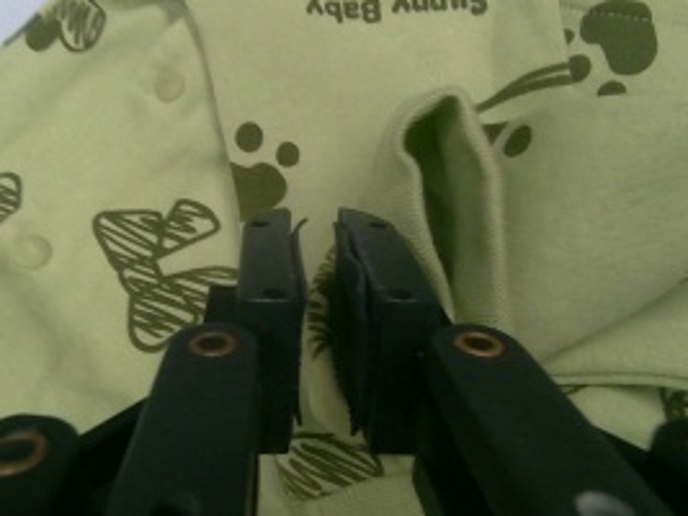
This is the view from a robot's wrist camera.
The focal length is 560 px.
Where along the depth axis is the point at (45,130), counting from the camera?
0.151 meters
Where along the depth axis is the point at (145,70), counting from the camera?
0.155 meters
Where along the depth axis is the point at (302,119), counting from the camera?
0.146 meters
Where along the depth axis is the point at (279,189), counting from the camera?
0.141 meters
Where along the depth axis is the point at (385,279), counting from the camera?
0.085 meters
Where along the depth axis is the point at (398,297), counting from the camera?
0.082 meters
